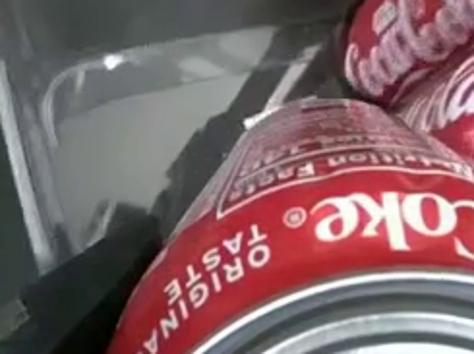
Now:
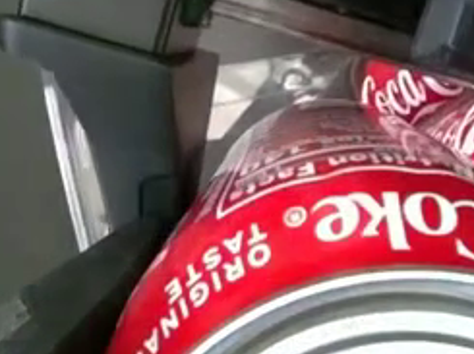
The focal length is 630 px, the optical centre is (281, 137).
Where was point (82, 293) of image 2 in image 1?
on the gripper
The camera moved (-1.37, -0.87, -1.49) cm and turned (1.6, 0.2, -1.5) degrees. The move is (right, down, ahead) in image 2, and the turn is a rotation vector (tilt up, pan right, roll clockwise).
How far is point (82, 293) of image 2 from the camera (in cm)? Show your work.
Same point in image 1: it moves with the camera, so can't triangulate
Estimated depth ≈ 7.6 cm
